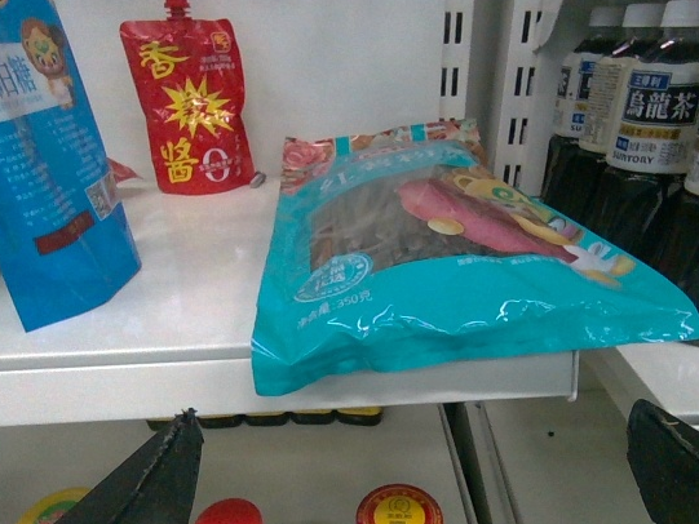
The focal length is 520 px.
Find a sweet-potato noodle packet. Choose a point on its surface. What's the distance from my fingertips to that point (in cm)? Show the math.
Where the fingertips would meet: pixel (408, 434), depth ≈ 10.0 cm
Sweet-potato noodle packet: pixel (185, 60), depth ≈ 45.7 cm
Ahead = object depth - fingertip depth = 45.7 - 10.0 = 35.7 cm
Right of the fingertips ≈ -16.7 cm
Down from the fingertips ≈ -25.3 cm
Straight-line distance = √(ahead² + right² + down²) = √(35.7² + (-16.7)² + (-25.3)²) = 46.8 cm
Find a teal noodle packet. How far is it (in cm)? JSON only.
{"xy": [411, 261], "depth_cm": 25.8}
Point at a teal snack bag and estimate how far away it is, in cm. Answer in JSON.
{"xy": [18, 128], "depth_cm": 25.1}
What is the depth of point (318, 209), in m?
0.379
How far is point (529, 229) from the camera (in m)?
0.300
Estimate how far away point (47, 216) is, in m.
0.265
